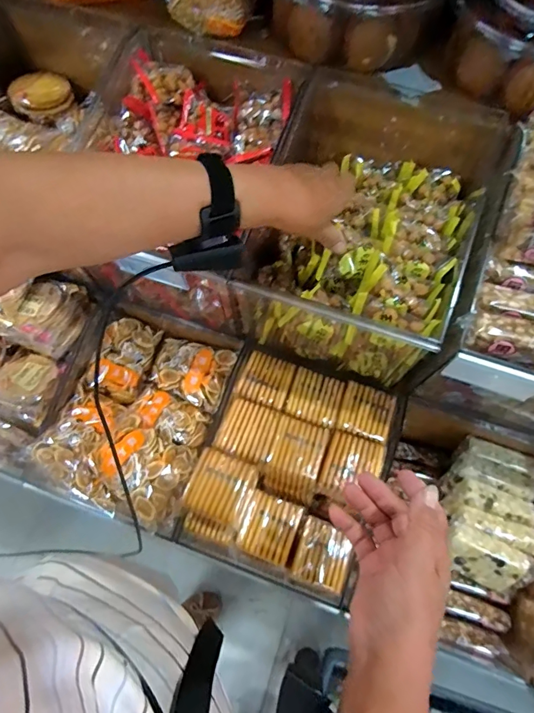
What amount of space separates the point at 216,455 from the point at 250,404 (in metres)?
0.09

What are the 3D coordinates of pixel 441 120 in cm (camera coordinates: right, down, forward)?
(22.5, -30.4, 55.0)

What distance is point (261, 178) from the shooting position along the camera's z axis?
14.59 inches

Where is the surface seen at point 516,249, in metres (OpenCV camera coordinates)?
(0.259, -0.111, 0.442)

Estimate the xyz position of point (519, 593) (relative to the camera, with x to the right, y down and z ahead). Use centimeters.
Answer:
(35.6, 33.4, 60.2)

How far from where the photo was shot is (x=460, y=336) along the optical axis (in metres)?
0.45

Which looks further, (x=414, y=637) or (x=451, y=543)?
(x=451, y=543)

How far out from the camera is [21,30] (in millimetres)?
647

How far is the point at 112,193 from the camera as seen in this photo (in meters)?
0.32

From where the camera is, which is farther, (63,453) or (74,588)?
(63,453)

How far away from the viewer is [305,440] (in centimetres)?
58.5

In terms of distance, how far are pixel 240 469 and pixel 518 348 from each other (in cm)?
35.2

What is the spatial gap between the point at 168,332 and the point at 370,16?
50.0cm

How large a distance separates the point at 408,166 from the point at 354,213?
123 mm

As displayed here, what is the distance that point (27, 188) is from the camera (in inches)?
11.16

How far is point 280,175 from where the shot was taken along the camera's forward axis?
38.3 centimetres

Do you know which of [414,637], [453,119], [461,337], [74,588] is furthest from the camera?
[453,119]

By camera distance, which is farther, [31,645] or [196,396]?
[196,396]

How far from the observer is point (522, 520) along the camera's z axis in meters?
0.59

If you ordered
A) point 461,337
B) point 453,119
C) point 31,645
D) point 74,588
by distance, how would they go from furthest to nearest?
point 453,119
point 461,337
point 74,588
point 31,645

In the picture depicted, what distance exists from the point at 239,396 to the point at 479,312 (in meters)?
0.33

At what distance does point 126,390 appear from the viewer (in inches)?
26.30

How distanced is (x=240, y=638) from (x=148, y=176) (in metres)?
1.25
